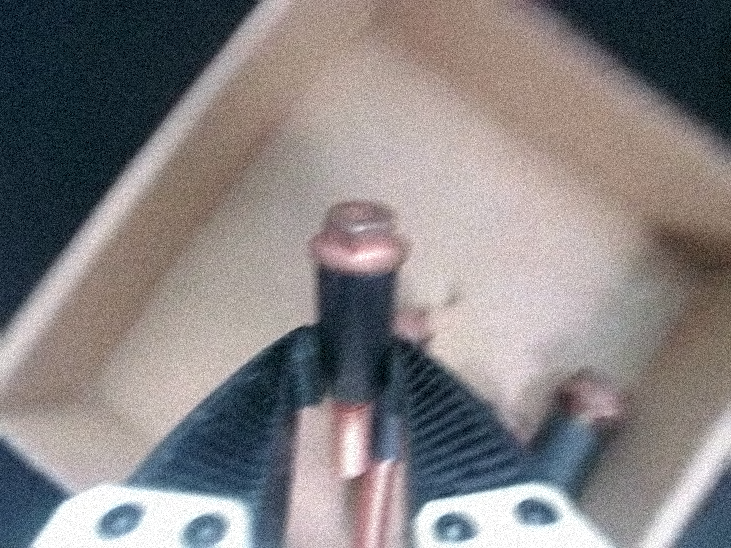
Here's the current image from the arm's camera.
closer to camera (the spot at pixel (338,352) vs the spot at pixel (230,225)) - the spot at pixel (338,352)
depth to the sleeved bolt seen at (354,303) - 115 mm
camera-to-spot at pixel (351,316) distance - 117 mm
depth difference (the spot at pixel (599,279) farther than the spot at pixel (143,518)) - 89 mm
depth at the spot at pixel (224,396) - 103 mm
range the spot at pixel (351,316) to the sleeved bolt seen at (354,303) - 4 mm
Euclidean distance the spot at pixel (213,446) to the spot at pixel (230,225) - 87 mm
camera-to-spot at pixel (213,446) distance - 91 mm
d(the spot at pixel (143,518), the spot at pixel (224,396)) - 31 mm
